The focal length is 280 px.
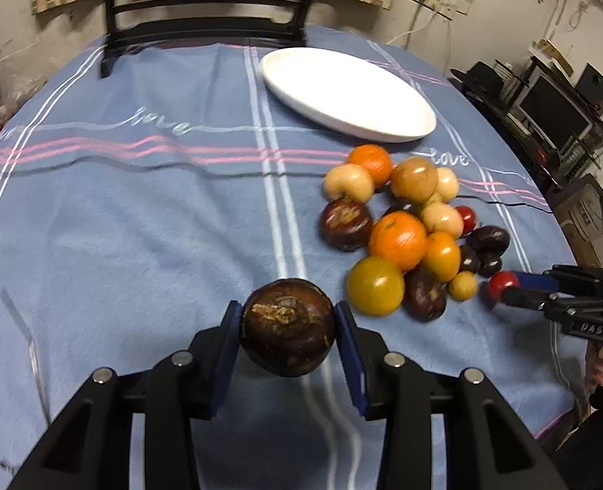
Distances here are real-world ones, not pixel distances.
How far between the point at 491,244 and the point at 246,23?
19.84 inches

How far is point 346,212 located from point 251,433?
6.49 inches

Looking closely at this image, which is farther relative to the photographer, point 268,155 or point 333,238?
point 268,155

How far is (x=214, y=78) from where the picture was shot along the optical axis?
30.7 centimetres

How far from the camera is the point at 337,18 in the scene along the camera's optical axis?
33.62 inches

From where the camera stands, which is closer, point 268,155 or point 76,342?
point 76,342

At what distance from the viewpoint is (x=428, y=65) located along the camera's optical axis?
22.53 inches

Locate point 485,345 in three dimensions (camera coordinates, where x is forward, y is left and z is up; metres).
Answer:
(0.193, -0.165, -0.090)

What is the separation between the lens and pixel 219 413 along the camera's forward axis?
12.9 centimetres

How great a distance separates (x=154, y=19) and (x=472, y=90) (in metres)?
1.277

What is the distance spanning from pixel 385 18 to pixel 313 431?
1.362 m

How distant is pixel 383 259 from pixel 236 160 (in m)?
0.157

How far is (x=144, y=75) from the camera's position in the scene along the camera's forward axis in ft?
0.950

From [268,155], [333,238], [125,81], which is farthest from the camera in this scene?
[125,81]

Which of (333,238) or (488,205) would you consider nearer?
(333,238)

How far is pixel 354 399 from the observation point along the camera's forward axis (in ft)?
0.254

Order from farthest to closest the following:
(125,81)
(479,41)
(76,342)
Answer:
1. (479,41)
2. (125,81)
3. (76,342)

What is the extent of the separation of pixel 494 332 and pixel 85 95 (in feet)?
1.816

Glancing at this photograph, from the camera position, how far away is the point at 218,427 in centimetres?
12.3

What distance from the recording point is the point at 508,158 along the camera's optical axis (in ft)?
1.315

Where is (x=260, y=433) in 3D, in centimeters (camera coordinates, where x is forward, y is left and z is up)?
(12.5, 2.1, -10.5)

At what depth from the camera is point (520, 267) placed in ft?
0.863

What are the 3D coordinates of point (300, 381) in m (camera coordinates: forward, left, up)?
(0.152, 0.000, -0.083)
